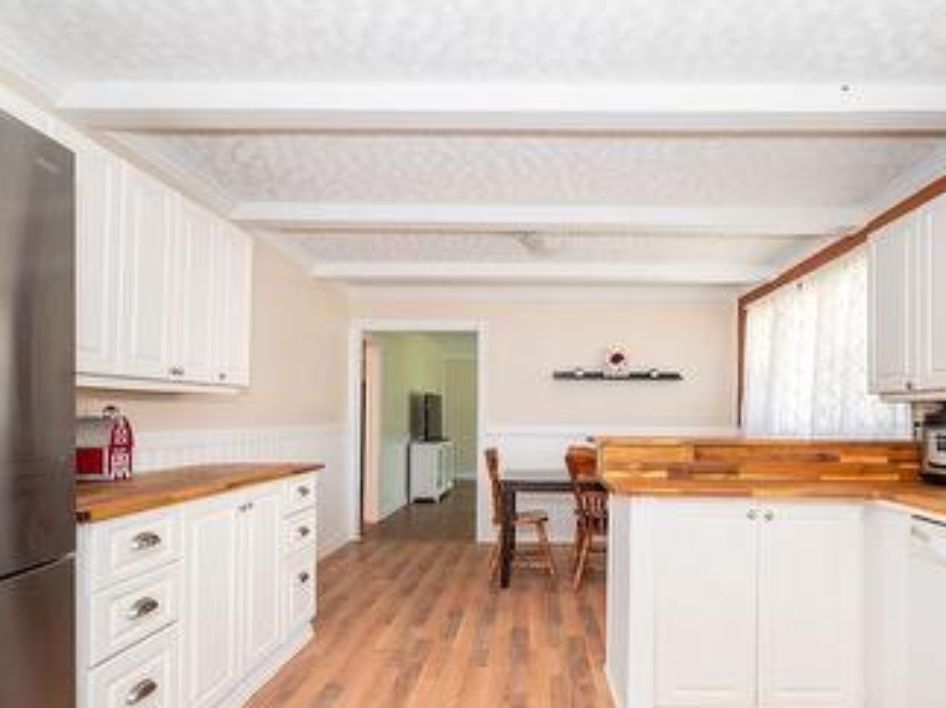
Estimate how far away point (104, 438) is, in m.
2.500
